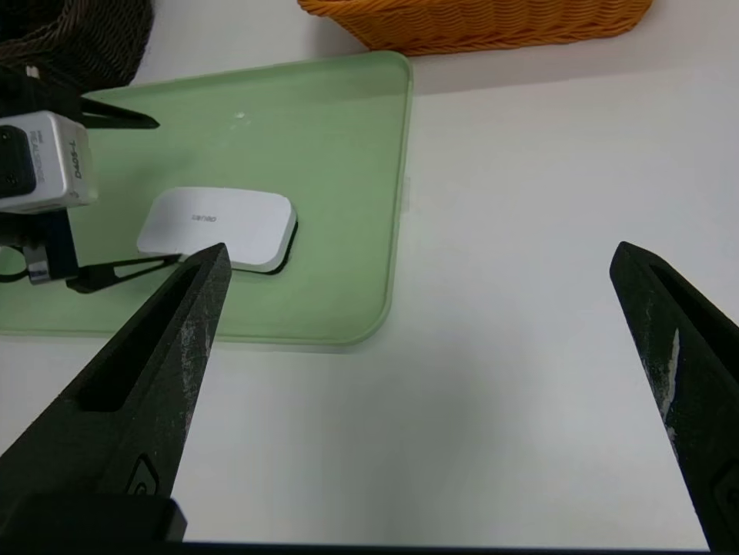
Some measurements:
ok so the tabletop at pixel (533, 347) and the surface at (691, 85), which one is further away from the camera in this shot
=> surface at (691, 85)
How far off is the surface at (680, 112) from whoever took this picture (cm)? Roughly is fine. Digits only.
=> 35
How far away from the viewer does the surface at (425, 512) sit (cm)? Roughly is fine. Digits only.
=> 29
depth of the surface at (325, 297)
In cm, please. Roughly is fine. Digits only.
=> 36
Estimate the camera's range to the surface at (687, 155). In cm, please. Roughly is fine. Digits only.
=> 34
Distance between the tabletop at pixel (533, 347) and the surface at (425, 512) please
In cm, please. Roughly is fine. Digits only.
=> 12
